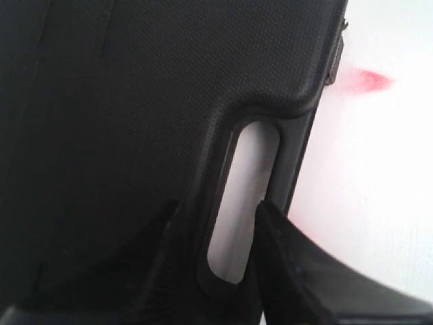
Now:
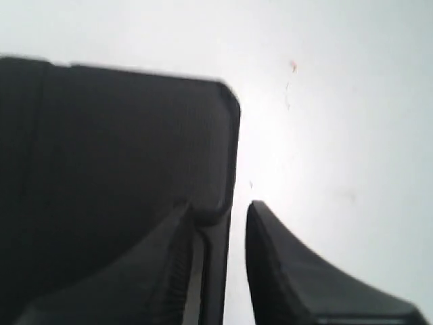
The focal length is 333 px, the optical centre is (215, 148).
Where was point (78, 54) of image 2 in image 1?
out of view
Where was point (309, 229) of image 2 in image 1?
out of view
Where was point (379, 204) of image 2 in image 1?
out of view
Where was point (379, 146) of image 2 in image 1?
out of view
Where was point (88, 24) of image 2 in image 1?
out of view
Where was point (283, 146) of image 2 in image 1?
out of view
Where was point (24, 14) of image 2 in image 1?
out of view
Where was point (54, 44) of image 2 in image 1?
out of view
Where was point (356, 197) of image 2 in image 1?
out of view
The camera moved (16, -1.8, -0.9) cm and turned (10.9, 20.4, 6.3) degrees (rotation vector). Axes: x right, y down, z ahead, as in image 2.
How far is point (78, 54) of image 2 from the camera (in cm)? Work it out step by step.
In image 1: out of view, so can't triangulate
Estimated depth ~ 25.8 cm
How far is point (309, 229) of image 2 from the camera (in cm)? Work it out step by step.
In image 1: out of view, so can't triangulate
Estimated depth ~ 25.1 cm
